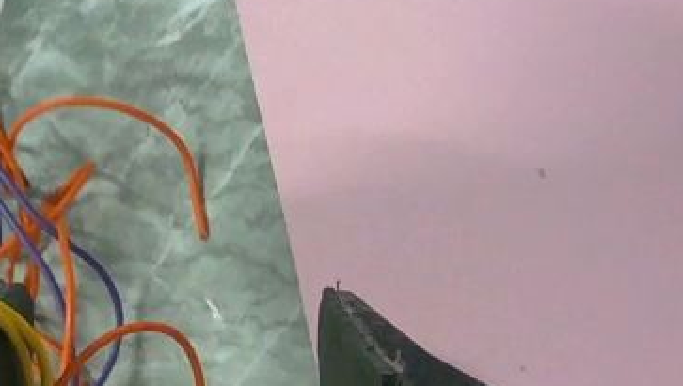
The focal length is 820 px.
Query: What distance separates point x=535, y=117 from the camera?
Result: 169 millimetres
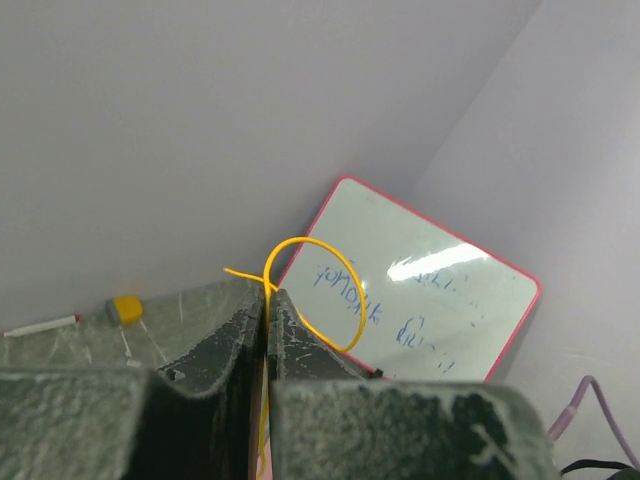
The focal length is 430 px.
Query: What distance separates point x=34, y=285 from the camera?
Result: 593 millimetres
